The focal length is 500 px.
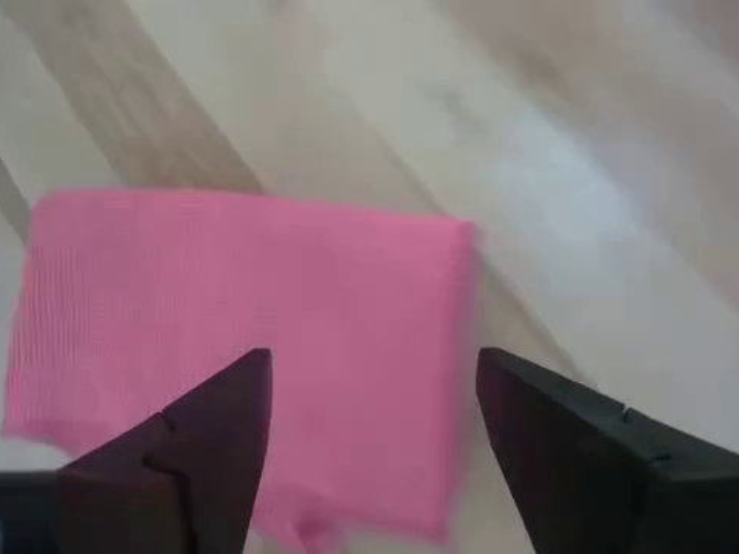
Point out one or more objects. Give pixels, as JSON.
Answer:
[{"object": "pink towel", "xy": [236, 354]}]

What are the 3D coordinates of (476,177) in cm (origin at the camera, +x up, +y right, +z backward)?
(3.2, 3.4, -16.6)

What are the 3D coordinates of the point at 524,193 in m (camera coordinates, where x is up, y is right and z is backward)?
(0.026, 0.048, -0.162)

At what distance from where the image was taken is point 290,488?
0.507 feet

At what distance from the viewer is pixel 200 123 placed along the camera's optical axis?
191mm

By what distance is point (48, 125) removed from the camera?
20.8cm

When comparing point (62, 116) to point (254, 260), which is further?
point (62, 116)

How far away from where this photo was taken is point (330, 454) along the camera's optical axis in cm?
15.4

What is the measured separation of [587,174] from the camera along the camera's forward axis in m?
0.159

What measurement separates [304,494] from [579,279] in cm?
10.8

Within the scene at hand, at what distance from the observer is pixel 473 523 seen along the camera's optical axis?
15.7 centimetres

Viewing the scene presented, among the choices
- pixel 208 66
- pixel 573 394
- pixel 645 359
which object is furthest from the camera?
pixel 208 66

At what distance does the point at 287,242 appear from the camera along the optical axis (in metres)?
0.159

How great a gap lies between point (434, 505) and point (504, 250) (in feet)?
0.265

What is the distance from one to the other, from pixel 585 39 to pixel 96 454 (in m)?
0.174

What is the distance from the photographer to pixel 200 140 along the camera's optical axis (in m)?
0.190

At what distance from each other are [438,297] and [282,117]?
3.54 inches

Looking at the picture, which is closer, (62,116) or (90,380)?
(90,380)
